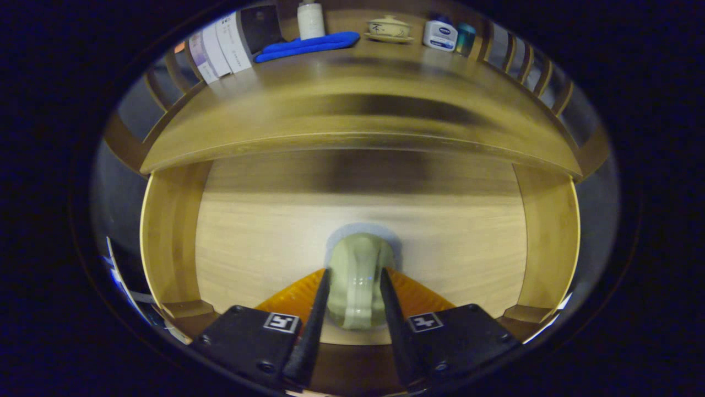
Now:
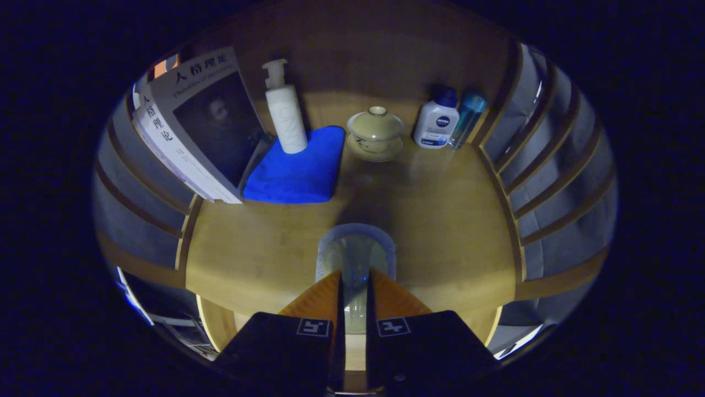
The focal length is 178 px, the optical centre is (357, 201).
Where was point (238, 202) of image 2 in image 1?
[248, 66]
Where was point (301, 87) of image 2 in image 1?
[326, 8]
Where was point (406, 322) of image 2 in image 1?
on the gripper
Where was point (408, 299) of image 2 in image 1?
on the gripper
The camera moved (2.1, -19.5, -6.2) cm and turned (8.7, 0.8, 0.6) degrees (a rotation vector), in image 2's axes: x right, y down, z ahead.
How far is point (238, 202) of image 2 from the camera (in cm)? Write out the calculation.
Match in image 1: (248, 66)
Lens distortion: too large to triangulate
Estimated depth ≈ 22.5 cm
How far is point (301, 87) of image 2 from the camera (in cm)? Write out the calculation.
Match in image 1: (326, 8)
Lens distortion: too large to triangulate
Estimated depth ≈ 20.1 cm
